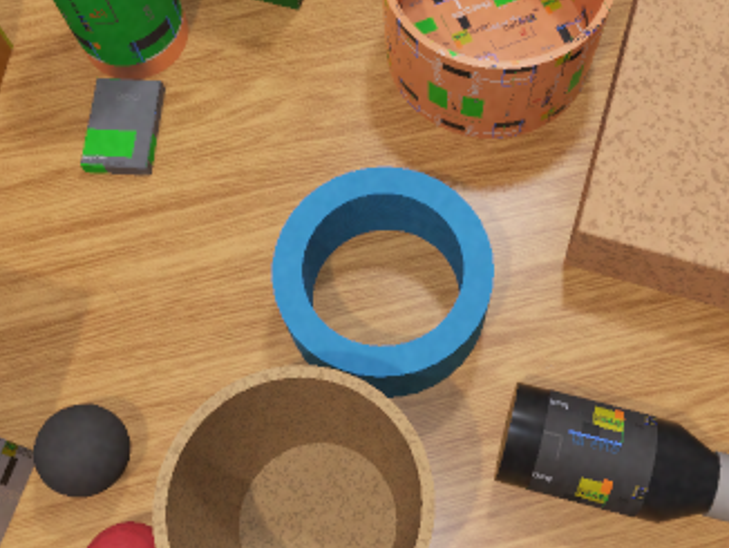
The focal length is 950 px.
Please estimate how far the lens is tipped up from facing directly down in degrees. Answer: 19
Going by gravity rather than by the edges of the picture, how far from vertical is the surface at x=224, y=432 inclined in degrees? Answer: 4
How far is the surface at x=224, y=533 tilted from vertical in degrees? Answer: 12
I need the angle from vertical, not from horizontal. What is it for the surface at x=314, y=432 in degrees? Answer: 14
